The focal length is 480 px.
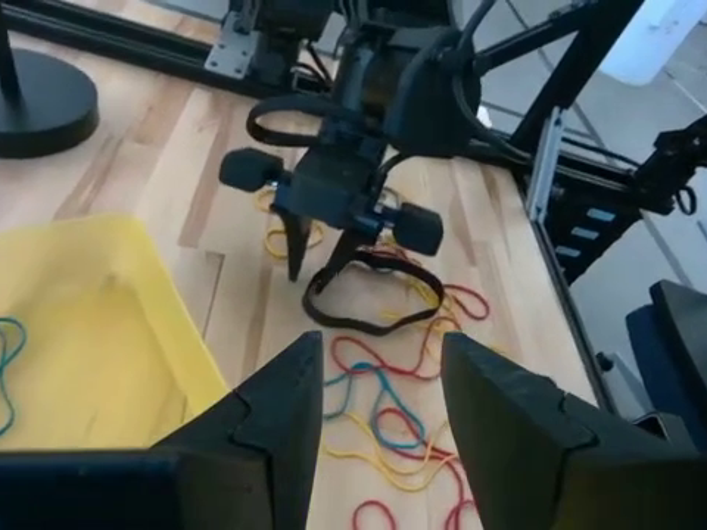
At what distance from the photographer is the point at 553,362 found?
46.7 centimetres

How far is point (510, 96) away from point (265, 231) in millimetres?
2583

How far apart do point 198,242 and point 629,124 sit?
11.726 feet

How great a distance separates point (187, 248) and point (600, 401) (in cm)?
40.7

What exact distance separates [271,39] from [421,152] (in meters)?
0.372

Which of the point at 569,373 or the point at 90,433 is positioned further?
the point at 569,373

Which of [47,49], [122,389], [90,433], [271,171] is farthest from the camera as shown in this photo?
[47,49]

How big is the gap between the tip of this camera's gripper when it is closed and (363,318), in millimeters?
320

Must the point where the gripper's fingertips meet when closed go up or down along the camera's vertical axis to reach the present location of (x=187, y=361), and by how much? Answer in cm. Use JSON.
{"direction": "down", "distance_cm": 4.5}

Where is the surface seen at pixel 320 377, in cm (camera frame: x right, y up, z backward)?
(-0.7, -2.2, -9.3)

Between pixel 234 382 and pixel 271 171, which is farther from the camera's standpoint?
pixel 271 171

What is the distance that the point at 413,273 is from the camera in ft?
1.554

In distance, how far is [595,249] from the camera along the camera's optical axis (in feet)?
2.663

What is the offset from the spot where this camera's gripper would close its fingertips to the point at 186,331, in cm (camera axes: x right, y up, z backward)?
(-11.6, -2.3, -19.7)

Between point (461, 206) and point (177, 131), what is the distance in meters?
0.345

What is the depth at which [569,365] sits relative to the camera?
470mm

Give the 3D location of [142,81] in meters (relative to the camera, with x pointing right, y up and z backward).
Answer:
(-0.252, 0.218, -0.561)

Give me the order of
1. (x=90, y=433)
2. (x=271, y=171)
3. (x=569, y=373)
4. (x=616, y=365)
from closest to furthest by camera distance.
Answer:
(x=90, y=433)
(x=271, y=171)
(x=569, y=373)
(x=616, y=365)

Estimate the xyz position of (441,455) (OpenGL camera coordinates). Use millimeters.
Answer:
(67, -145, -363)

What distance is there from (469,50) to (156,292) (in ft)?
0.851

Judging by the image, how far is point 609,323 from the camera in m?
1.835

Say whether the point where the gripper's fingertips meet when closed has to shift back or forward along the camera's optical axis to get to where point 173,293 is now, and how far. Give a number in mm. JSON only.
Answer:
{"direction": "forward", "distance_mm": 202}

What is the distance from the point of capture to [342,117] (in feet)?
1.145

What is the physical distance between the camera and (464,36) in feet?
0.938

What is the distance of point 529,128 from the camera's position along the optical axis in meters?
0.659

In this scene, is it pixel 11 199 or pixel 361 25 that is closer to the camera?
pixel 361 25

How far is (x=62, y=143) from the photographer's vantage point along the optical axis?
0.443m
